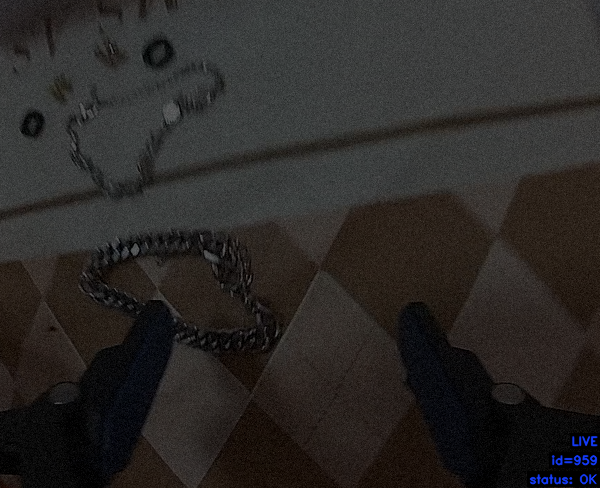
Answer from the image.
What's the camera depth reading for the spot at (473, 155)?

5.2 inches

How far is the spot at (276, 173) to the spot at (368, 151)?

1.3 inches

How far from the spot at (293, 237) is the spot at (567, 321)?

4.0 inches

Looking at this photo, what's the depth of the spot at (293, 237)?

5.6 inches

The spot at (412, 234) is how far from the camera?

5.3 inches

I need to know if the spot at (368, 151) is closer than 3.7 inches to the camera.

no

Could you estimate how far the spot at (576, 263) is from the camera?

4.9 inches

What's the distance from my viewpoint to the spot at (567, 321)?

4.9 inches

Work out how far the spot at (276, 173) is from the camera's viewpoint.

5.7 inches

